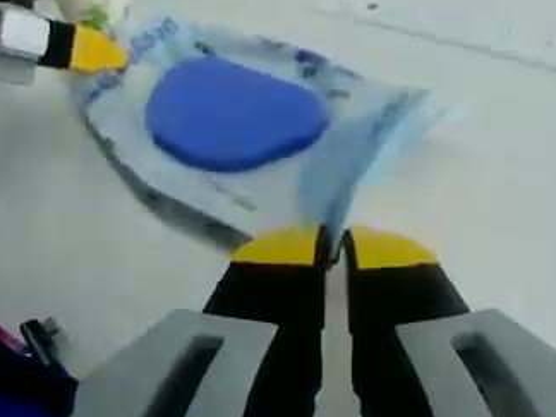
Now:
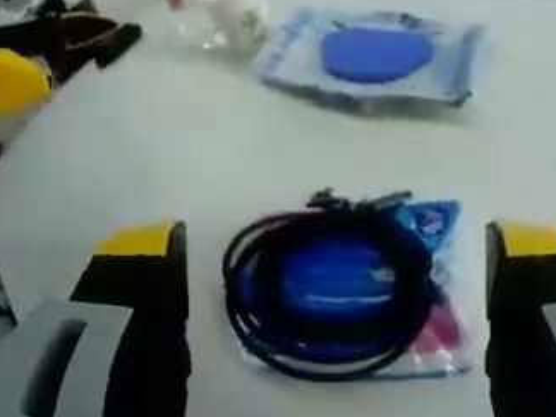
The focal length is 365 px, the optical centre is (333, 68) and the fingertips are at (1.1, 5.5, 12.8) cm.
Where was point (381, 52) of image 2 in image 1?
[236, 117]
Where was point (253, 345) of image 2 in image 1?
out of view
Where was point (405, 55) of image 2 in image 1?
[272, 129]
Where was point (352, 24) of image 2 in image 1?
[222, 54]
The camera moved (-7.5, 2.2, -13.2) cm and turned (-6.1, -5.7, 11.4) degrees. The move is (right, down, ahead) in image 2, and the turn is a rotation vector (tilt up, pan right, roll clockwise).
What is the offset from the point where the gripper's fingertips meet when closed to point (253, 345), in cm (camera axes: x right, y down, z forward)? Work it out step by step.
In image 1: out of view, so can't triangulate
Depth by eye ≈ 14.8 cm
Right of the camera ≈ -4.3 cm
Down from the camera ≈ 14.7 cm
Offset = (right, down, depth) - fingertips = (-4.3, 14.7, 14.8) - (1.1, 5.5, 12.8) = (-5.4, 9.2, 2.0) cm
Would closing now pinch that exact spot? no
